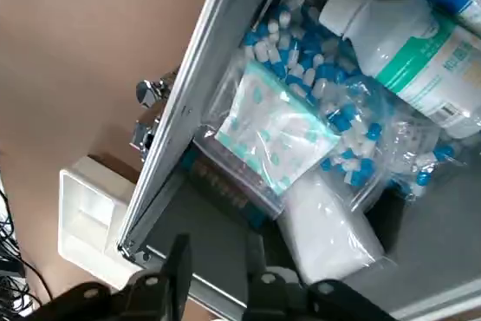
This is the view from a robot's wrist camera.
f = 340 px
For my lab report, what is the width of the small teal packet? [m] -> 0.063 metres
Nearer to camera: the small teal packet, or the white disinfectant bottle? -> That would be the white disinfectant bottle.
What is the true 3D distance from the white disinfectant bottle located at x=410, y=52 to the small teal packet located at x=275, y=126? [m] -> About 0.081 metres.
